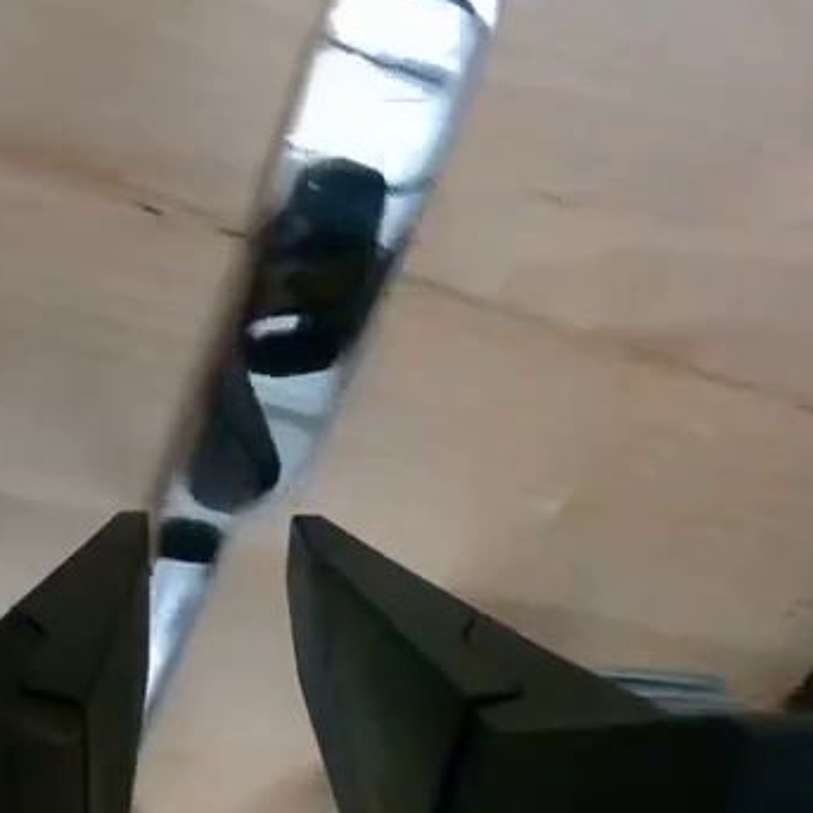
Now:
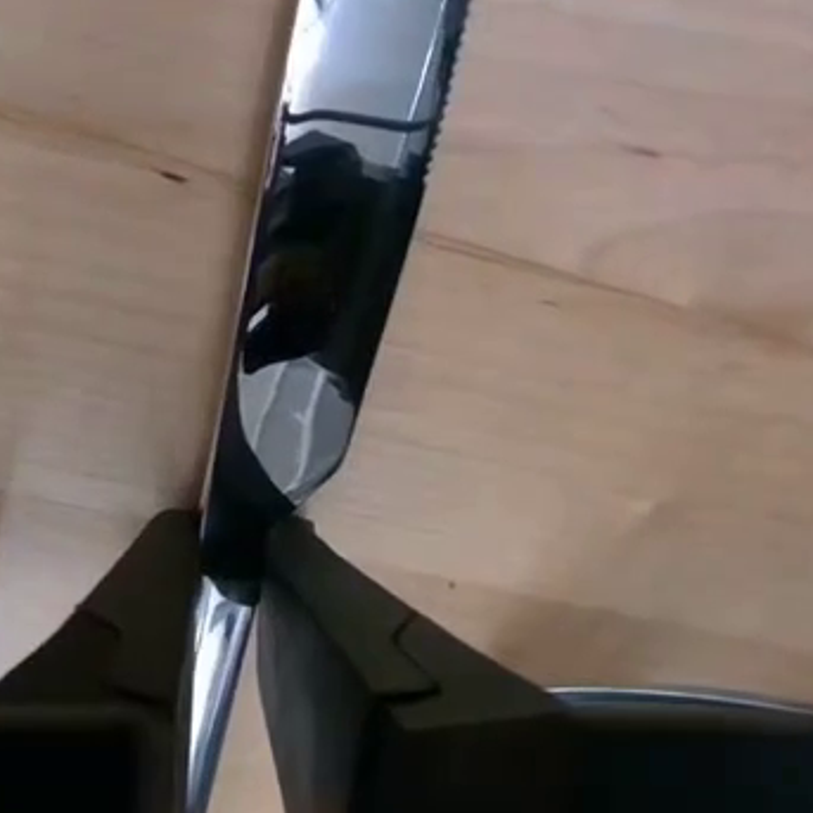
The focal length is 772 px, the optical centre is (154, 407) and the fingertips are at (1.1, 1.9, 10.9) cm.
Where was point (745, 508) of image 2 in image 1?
[638, 508]
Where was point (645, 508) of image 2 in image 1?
[555, 507]
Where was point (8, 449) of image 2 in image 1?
out of view
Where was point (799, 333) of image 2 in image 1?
[691, 358]
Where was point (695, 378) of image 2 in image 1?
[599, 395]
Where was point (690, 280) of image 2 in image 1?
[596, 311]
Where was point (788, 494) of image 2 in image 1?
[674, 496]
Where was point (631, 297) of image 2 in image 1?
[542, 323]
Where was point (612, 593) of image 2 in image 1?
[525, 579]
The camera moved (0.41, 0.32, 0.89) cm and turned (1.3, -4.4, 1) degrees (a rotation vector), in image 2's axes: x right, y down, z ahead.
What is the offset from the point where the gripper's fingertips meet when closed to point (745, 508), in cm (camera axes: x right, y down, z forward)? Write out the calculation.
Same point in image 1: (638, 508)
Lens distortion: small, but the parallax is too slight for a reliable depth
Depth by eye ≈ 10.7 cm
Right of the camera = (x − centre x) × depth ÷ focal length = (745 − 154) × 10.7 ÷ 772 = 8.2 cm
Down from the camera = (y − centre y) × depth ÷ focal length = (508 − 407) × 10.7 ÷ 772 = 1.4 cm
From the fingertips = (right, down, depth) − fingertips = (8.2, 1.4, 10.7) − (1.1, 1.9, 10.9) = (7.1, -0.5, -0.2) cm
Is that point where the fingertips would close? no
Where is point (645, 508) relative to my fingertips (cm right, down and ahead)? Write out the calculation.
Same point in image 1: (555, 507)
Lens distortion: small
Corrected for the turn = (555, 507) rotated by (-1.3, 4.4, -1) degrees = (637, 522)
Shift in y = 522 − 508 = 14 px
Pixels from centre = 522 − 407 = 115 px
Depth = (focal length × move down − pixels from centre × move ahead) ÷ shift = (772 × 0.32 − 115 × 0.89) ÷ 14 = (247.04 − 102.35) ÷ 14 = 144.69 ÷ 14 = 10.3 cm
Right of the camera = (x − centre x) × depth ÷ focal length = (645 − 154) × 10.3 ÷ 772 = 6.6 cm
Down from the camera = (y − centre y) × depth ÷ focal length = (508 − 407) × 10.3 ÷ 772 = 1.3 cm
From the fingertips = (right, down, depth) − fingertips = (6.6, 1.3, 10.3) − (1.1, 1.9, 10.9) = (5.5, -0.6, -0.6) cm
Is that point where the fingertips would close? no
